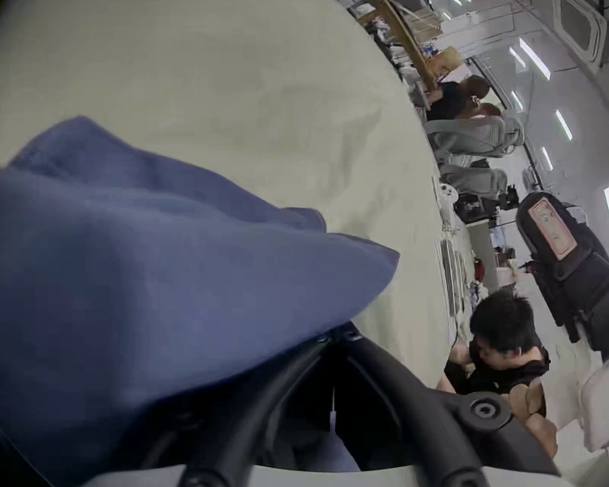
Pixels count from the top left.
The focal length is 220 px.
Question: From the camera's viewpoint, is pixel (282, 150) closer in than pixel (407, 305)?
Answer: yes

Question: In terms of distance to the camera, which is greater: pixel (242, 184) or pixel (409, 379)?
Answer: pixel (242, 184)

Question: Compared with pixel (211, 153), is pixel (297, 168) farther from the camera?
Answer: yes

